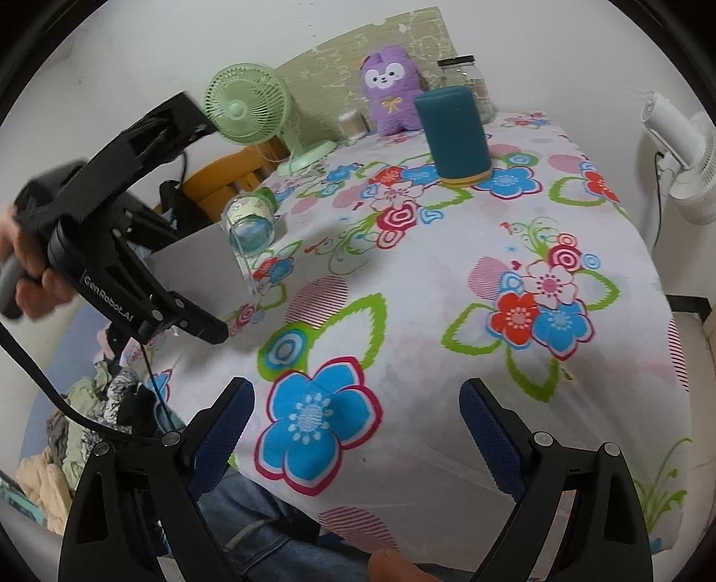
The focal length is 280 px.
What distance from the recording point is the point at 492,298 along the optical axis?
16.2 cm

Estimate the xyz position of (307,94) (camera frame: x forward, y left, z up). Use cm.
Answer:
(57.2, 13.1, 56.8)

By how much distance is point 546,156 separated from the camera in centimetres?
24.9

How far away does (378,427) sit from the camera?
0.139 metres

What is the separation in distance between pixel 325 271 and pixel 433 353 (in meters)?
0.139

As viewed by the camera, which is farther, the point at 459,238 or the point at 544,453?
the point at 459,238

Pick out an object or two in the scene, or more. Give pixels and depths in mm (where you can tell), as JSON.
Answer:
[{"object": "purple plush toy", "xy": [389, 94], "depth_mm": 442}, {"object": "green fan", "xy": [249, 108], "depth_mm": 444}, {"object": "glass jar", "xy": [466, 79]}, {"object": "cup", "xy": [210, 269], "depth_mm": 160}, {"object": "teal cylinder", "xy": [457, 134], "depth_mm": 222}]

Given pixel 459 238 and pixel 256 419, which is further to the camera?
pixel 459 238

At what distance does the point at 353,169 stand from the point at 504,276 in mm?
356

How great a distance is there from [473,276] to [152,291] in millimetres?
205

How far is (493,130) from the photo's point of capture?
35.5 centimetres

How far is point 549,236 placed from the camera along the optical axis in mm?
172

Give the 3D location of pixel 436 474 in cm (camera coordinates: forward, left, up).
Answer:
(11.0, -3.8, -8.0)

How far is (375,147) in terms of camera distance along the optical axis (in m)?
0.487

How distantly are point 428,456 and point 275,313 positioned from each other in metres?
0.180

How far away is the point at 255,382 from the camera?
0.651ft

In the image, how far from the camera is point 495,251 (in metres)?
0.186

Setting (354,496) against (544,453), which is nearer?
(544,453)
